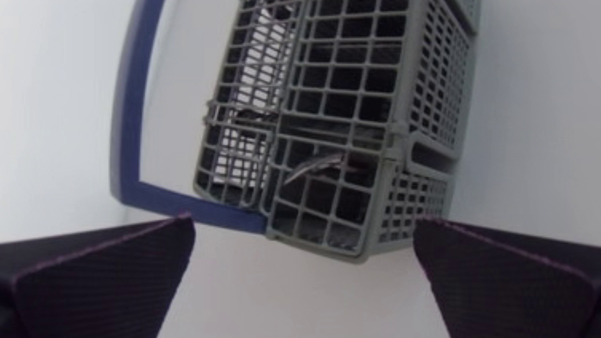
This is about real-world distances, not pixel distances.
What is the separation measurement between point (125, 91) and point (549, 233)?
0.863 feet

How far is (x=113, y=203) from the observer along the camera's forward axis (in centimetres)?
59.6

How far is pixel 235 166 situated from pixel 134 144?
8.7cm

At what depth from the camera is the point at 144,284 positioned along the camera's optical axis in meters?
0.077

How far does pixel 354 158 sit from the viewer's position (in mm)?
176

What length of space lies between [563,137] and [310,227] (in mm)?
182

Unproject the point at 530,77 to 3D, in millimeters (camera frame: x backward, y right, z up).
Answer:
(-219, 168, 63)

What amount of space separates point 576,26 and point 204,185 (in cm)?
29.9

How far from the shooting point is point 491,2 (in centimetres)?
24.0

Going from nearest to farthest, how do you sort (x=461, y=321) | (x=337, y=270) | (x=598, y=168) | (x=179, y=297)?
(x=461, y=321) → (x=598, y=168) → (x=337, y=270) → (x=179, y=297)

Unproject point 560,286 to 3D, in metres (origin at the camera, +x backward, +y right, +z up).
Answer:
(-0.046, 0.042, -0.020)

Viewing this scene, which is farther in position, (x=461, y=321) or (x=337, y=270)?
(x=337, y=270)

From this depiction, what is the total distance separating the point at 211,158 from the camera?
0.815 ft

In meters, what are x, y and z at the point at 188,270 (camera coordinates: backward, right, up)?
(-0.453, -0.147, -0.137)

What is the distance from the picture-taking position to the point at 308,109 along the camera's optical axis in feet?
0.658

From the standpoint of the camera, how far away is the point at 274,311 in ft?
1.143

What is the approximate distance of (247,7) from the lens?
247mm

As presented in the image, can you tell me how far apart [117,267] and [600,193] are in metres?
0.261

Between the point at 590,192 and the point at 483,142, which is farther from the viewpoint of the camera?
the point at 483,142

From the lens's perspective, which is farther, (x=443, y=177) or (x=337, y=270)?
(x=337, y=270)

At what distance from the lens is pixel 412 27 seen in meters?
0.163

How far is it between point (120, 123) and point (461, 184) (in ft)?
0.740

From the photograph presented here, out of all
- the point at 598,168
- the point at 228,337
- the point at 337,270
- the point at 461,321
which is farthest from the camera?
the point at 228,337
